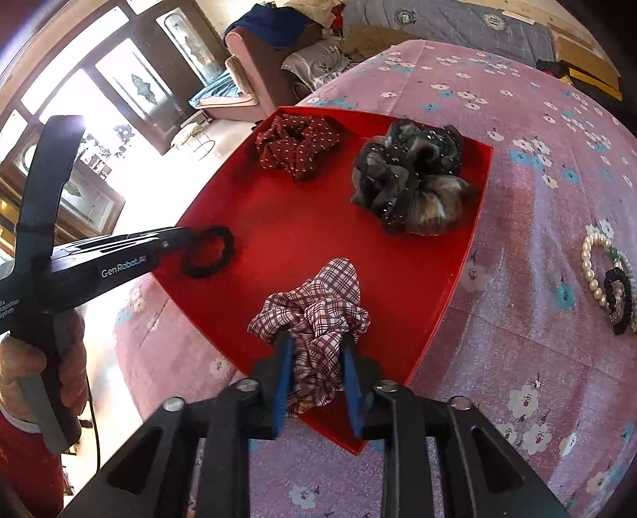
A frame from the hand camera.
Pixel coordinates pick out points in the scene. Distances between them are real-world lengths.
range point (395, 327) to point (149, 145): 381.5 cm
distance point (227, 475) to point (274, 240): 17.8 cm
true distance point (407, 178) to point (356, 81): 28.0 cm
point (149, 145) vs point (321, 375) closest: point (321, 375)
